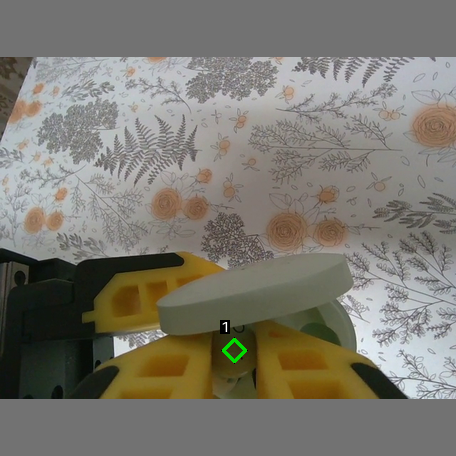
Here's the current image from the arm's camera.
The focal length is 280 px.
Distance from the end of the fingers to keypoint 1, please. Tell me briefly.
The distance from the fingertips to keypoint 1 is 9 mm.
